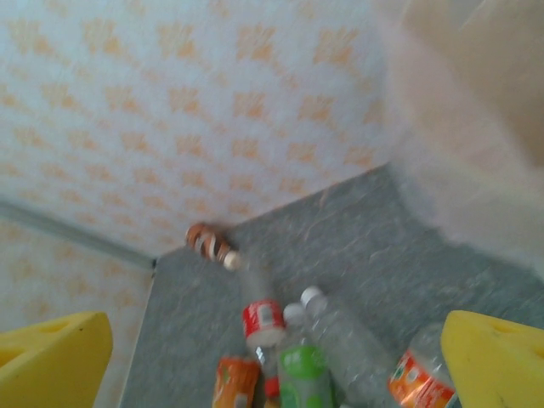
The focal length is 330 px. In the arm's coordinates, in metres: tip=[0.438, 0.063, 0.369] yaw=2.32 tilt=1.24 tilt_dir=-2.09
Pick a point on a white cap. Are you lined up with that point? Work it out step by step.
White cap: pixel (310, 292)
Where the gripper would land if lowered vertically: below the picture
Offset right in the picture: about -0.203 m
Offset up in the picture: about 0.168 m
Picture right, in the arm's axes = (cos(yaw), sin(yaw)) = (cos(2.32), sin(2.32)) = (-0.681, 0.732)
Picture up, in the arm's axes = (-sin(yaw), cos(yaw)) = (-0.732, -0.681)
Move = offset right * picture right + offset up * picture up = -0.203 * (-0.681, 0.732) + 0.168 * (-0.732, -0.681) = (0.015, -0.263) m
Target = tip + move = (0.438, 0.063) + (0.015, -0.263) = (0.453, -0.200) m
Distance to move = sqrt(0.015^2 + (-0.263)^2) = 0.263 m
Lined up (within 0.02 m)? 0.263 >= 0.02, so no
